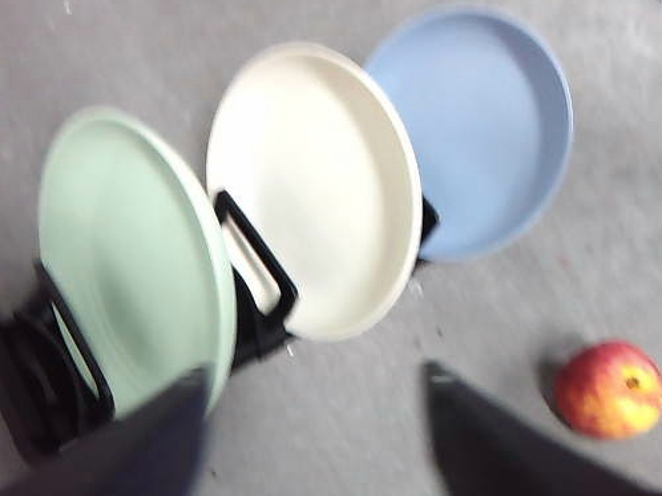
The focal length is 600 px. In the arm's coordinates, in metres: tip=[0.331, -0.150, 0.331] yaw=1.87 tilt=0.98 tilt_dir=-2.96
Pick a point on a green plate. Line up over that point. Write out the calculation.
Green plate: pixel (130, 242)
Where the gripper would land: below the picture
Error right in the picture ≈ -0.088 m
Error up in the picture ≈ 0.184 m
Picture right, in the arm's axes = (cos(yaw), sin(yaw)) = (cos(1.87), sin(1.87)) = (-0.295, 0.956)
Picture up, in the arm's axes = (-sin(yaw), cos(yaw)) = (-0.956, -0.295)
Move = error right × picture right + error up × picture up = -0.088 × (-0.295, 0.956) + 0.184 × (-0.956, -0.295) = (-0.150, -0.138) m
Target = tip + move = (0.331, -0.150) + (-0.150, -0.138) = (0.181, -0.288) m
Length of the move = √((-0.150)² + (-0.138)²) = 0.204 m
Already lined up (within 0.02 m)? 0.204 ≥ 0.02, so no
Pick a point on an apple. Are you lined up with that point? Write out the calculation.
Apple: pixel (609, 388)
Where the gripper would land: below the picture
Error right in the picture ≈ 0.262 m
Error up in the picture ≈ 0.125 m
Picture right, in the arm's axes = (cos(yaw), sin(yaw)) = (cos(1.87), sin(1.87)) = (-0.295, 0.956)
Picture up, in the arm's axes = (-sin(yaw), cos(yaw)) = (-0.956, -0.295)
Move = error right × picture right + error up × picture up = 0.262 × (-0.295, 0.956) + 0.125 × (-0.956, -0.295) = (-0.197, 0.214) m
Target = tip + move = (0.331, -0.150) + (-0.197, 0.214) = (0.134, 0.064) m
Length of the move = √((-0.197)² + 0.214²) = 0.291 m
Lined up (within 0.02 m)? 0.291 ≥ 0.02, so no
